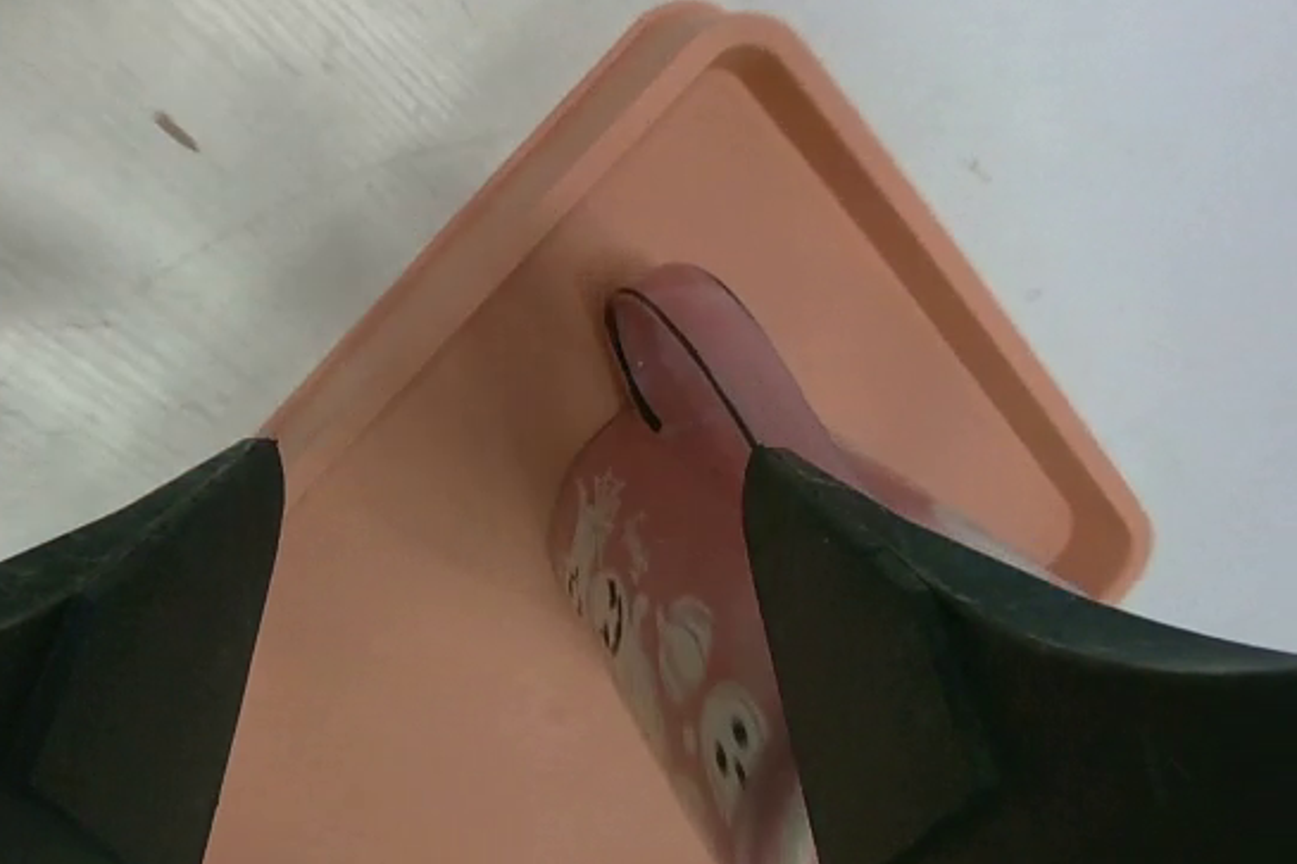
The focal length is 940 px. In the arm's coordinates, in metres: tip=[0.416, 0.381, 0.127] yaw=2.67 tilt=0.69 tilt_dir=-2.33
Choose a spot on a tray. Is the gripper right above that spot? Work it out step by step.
Tray: pixel (443, 762)
Where the gripper would land: (441, 363)
Error right in the picture ≈ 0.003 m
Error up in the picture ≈ -0.129 m
Picture right, in the arm's axes = (cos(yaw), sin(yaw)) = (cos(2.67), sin(2.67)) = (-0.891, 0.454)
Picture up, in the arm's axes = (-sin(yaw), cos(yaw)) = (-0.454, -0.891)
Move = error right * picture right + error up * picture up = 0.003 * (-0.891, 0.454) + (-0.129) * (-0.454, -0.891) = (0.056, 0.116) m
New position = tip + move = (0.416, 0.381) + (0.056, 0.116) = (0.472, 0.497) m
Distance to move = sqrt(0.056^2 + 0.116^2) = 0.129 m
Lined up (within 0.02 m)? 0.129 >= 0.02, so no
